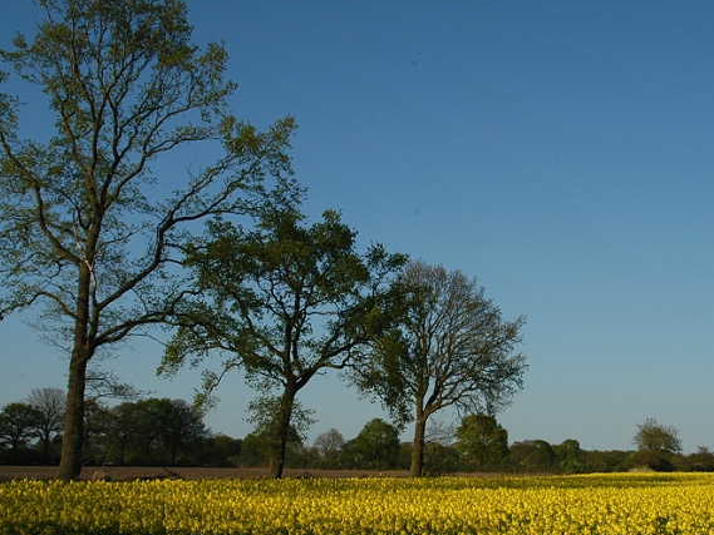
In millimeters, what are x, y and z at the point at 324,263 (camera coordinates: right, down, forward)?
(-1071, -119, 26906)

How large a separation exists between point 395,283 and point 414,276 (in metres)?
12.6

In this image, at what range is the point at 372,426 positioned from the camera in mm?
35319

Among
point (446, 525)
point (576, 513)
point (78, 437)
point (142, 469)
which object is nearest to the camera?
point (446, 525)

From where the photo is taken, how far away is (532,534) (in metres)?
8.73

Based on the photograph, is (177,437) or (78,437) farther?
(177,437)

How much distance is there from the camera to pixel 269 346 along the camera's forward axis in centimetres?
2522

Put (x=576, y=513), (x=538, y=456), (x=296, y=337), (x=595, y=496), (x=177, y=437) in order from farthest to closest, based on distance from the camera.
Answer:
(x=538, y=456) > (x=177, y=437) > (x=296, y=337) > (x=595, y=496) > (x=576, y=513)

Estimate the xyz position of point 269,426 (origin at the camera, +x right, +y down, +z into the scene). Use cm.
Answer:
(-290, 539, 2667)

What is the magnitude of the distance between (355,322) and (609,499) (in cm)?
1310

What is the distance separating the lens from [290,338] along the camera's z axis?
87.0 ft

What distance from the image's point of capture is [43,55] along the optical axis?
19477 millimetres

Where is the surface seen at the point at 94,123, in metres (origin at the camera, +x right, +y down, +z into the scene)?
(-6.23, -3.47, 19.75)

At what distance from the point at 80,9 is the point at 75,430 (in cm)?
990

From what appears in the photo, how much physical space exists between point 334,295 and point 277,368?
10.0 ft

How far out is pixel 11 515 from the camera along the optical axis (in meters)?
10.6

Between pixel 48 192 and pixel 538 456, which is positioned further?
pixel 538 456

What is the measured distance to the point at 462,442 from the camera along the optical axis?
145ft

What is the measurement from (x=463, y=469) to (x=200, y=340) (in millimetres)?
28847

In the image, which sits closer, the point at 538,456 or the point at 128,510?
the point at 128,510

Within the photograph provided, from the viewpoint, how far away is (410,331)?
104ft

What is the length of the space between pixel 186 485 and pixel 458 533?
930 cm

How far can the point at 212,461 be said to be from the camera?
141ft
